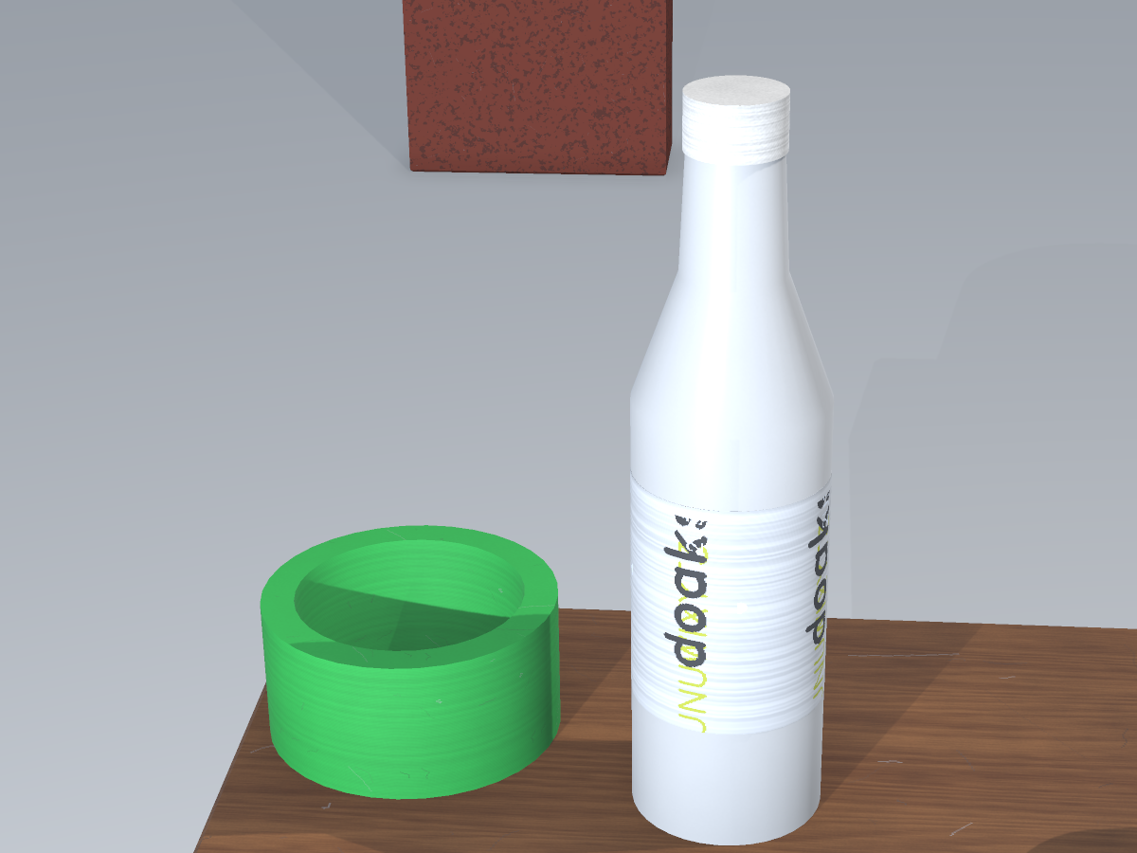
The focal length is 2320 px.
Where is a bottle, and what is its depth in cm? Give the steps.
Position in the image: (730, 498)
Edges: (630, 460), (831, 460)
Size in pixels = 831 - 630 = 201 px
Real size ≈ 5.9 cm
Distance = focal length × real size / size in pixels = 2320 × 5.9 / 201 = 68.1 cm
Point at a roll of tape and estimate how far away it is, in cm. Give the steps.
Position in the image: (412, 696)
Edges: (265, 666), (558, 657)
Size in pixels = √((558 - 265)² + (666 - 657)²) = 293 px
Real size ≈ 9.5 cm
Distance = focal length × real size / size in pixels = 2320 × 9.5 / 293 = 75.2 cm
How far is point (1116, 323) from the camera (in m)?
2.916
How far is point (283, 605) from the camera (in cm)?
75.9
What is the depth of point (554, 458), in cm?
258.3
